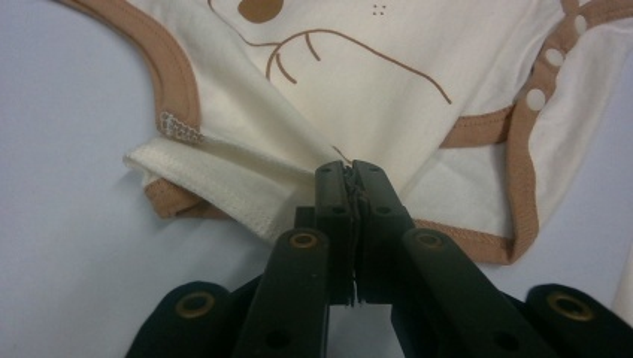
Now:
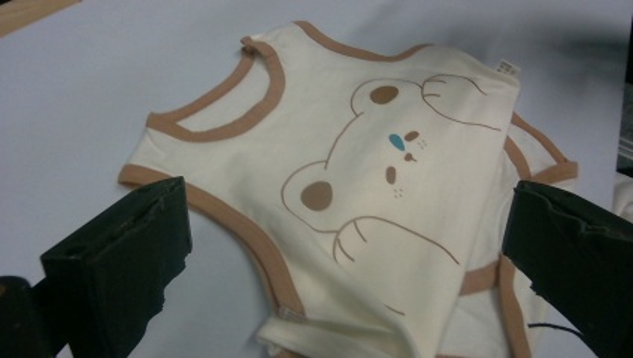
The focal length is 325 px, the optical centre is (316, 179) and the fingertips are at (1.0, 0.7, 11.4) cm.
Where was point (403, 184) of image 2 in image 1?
[389, 1]
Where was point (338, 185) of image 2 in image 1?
out of view
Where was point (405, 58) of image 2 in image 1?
out of view
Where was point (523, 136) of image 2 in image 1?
out of view
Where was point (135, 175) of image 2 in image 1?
out of view
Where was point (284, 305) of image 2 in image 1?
[168, 110]
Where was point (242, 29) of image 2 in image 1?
out of view
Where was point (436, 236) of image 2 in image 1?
[424, 65]
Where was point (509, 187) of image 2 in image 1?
[546, 19]
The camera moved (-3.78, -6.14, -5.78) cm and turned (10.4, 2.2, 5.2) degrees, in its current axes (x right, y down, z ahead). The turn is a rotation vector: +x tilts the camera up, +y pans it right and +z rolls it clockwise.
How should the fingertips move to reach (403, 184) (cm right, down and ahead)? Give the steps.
In image 1: (389, 1)
Lens distortion: small
Corrected for the turn = (389, 1) rotated by (-10.4, -2.2, -5.2) degrees = (358, 68)
Shift in y = 68 - 184 = -116 px
Pixels from centre = 68 - 179 = -111 px
Depth = (focal length × move down - pixels from centre × move ahead) / shift = (325 × (-6.14) - (-111) × (-5.78)) / (-116) = (-1995.5 - 641.58) / (-116) = -2637.08 / (-116) = 22.7 cm
Right of the camera = (x - centre x) × depth / focal length = (403 - 316) × 22.7 / 325 = 6.1 cm
Down from the camera = (y - centre y) × depth / focal length = (184 - 179) × 22.7 / 325 = 0.3 cm
From the fingertips = (right, down, depth) - fingertips = (6.1, 0.3, 22.7) - (1.0, 0.7, 11.4) = (5.1, -0.4, 11.3) cm
Between the fingers? no
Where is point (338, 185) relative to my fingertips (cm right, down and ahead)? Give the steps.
In image 1: out of view, so can't triangulate
Depth by eye ≈ 21.9 cm
Right of the camera = (x - centre x) × depth / focal length = (338 - 316) × 21.9 / 325 = 1.5 cm
Down from the camera = (y - centre y) × depth / focal length = (185 - 179) × 21.9 / 325 = 0.4 cm
From the fingertips = (right, down, depth) - fingertips = (1.5, 0.4, 21.9) - (1.0, 0.7, 11.4) = (0.5, -0.3, 10.5) cm
Between the fingers? no
